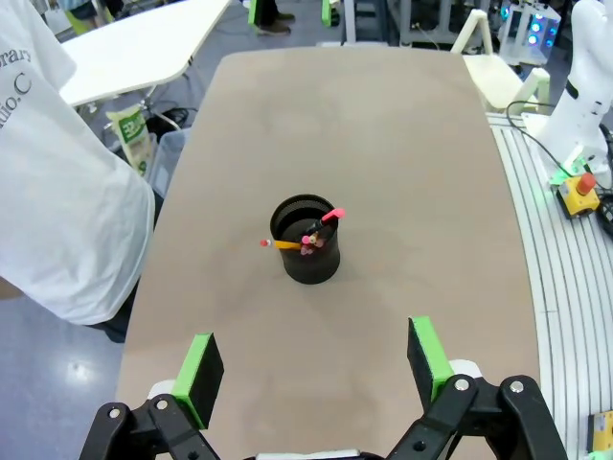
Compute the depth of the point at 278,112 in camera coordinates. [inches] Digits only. 26.0
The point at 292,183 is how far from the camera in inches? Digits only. 22.5
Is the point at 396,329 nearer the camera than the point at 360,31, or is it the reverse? point at 396,329
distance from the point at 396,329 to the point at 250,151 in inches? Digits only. 15.6
